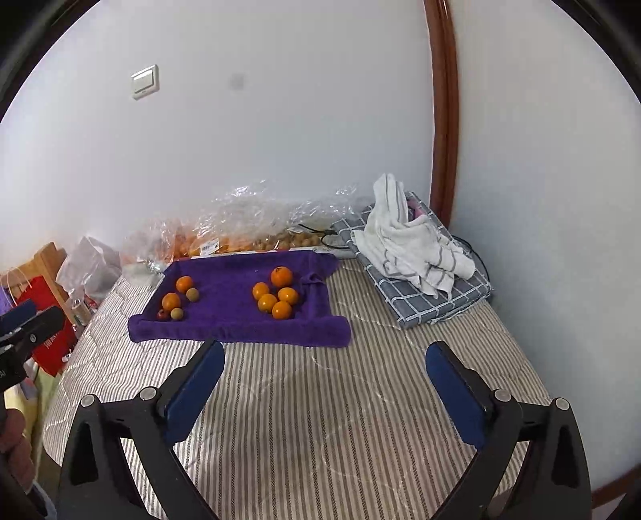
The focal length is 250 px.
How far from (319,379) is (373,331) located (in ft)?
0.385

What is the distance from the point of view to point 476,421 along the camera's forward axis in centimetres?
6.2

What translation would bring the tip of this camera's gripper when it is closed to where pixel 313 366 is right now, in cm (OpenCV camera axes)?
(-1.8, 9.5, 20.1)

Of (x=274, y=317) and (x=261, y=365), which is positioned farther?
(x=274, y=317)

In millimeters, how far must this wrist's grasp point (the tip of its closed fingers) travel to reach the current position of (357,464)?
196

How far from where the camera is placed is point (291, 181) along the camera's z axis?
1.965 feet

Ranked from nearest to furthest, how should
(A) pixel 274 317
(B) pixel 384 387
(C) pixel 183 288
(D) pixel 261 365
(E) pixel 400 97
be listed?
(B) pixel 384 387 → (D) pixel 261 365 → (A) pixel 274 317 → (C) pixel 183 288 → (E) pixel 400 97

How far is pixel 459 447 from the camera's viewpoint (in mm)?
206

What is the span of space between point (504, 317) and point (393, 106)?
1.918ft

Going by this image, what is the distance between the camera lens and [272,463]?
0.694ft

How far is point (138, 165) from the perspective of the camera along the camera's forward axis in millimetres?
502

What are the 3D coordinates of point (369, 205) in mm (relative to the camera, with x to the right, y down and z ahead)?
(109, -166, 585)

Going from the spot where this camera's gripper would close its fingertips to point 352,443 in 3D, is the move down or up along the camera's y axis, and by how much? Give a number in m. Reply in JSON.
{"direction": "down", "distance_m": 0.159}

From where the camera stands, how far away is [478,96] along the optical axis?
386 millimetres

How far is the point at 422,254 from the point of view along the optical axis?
41.2 centimetres

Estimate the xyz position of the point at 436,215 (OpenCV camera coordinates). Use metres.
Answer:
(0.330, -0.171, 0.667)

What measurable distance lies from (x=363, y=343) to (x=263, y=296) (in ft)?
0.601

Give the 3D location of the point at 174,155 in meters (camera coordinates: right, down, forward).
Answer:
(-0.401, -0.312, 0.514)

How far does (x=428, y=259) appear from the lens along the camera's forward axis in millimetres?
411

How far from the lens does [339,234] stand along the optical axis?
21.03 inches

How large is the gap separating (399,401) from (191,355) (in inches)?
12.58

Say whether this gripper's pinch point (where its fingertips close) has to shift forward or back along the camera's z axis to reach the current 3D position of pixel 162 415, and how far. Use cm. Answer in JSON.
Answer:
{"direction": "back", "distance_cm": 7.1}

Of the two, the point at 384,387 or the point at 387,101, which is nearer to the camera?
the point at 384,387

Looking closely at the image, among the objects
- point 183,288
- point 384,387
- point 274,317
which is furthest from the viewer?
point 183,288

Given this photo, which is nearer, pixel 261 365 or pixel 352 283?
pixel 261 365

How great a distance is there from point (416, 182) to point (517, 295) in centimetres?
41.5

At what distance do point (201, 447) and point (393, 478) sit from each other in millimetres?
227
